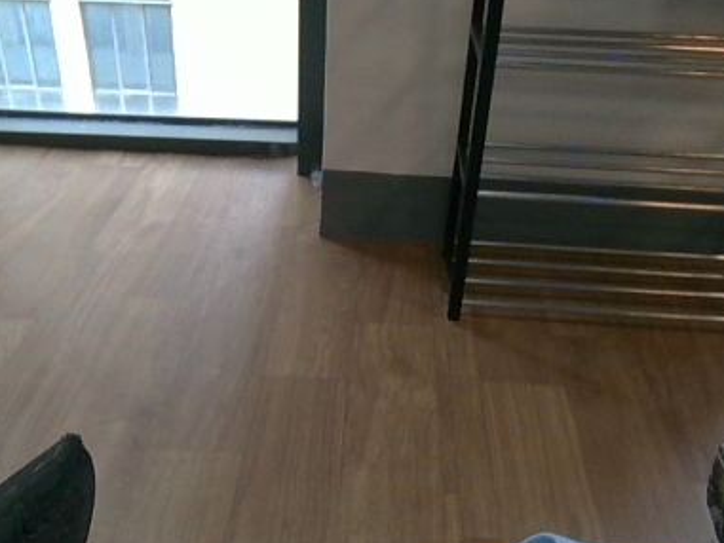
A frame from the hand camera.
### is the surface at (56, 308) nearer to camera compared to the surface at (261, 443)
No

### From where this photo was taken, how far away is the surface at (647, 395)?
Looks like 912 millimetres.

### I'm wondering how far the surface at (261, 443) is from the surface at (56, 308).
It comes to 407 millimetres.

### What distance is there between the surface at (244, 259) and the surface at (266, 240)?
My estimate is 68 millimetres.

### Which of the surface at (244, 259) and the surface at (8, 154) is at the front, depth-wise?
The surface at (244, 259), it seems.

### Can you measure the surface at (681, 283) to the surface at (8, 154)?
approx 1291 millimetres

